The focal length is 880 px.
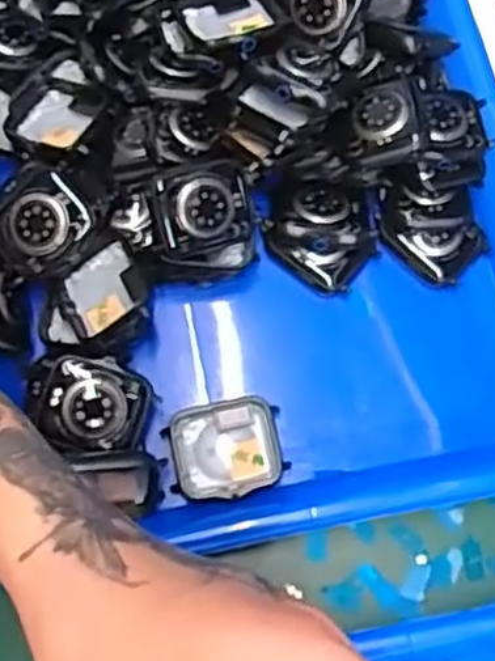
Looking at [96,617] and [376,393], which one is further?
[376,393]

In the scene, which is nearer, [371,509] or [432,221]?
[371,509]

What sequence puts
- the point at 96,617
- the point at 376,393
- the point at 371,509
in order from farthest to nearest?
the point at 376,393, the point at 371,509, the point at 96,617

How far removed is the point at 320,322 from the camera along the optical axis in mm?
391

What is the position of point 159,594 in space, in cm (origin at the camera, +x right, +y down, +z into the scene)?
(-2.4, 7.0, 24.0)

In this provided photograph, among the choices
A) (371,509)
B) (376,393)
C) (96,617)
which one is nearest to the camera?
(96,617)

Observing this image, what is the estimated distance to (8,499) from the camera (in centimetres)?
26.1

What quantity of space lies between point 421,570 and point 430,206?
15.3 cm

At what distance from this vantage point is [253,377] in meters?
0.387

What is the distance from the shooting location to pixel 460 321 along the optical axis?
0.391m

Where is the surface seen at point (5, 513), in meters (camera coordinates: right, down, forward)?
(-0.070, 0.053, 0.259)

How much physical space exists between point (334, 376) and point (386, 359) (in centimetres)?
2.4

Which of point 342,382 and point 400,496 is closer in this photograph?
point 400,496

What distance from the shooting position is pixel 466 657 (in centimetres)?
34.4

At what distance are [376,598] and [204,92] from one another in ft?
0.726

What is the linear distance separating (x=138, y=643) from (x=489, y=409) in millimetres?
201

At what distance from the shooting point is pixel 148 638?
234 millimetres

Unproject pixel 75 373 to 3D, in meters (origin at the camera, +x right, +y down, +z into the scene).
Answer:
(-0.068, 0.017, 0.350)

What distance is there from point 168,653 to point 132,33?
0.901ft

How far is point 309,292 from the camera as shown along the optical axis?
39.2 centimetres

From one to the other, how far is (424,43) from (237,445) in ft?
0.641

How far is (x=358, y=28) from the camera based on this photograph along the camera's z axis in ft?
1.228

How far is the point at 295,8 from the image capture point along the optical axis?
37.4cm
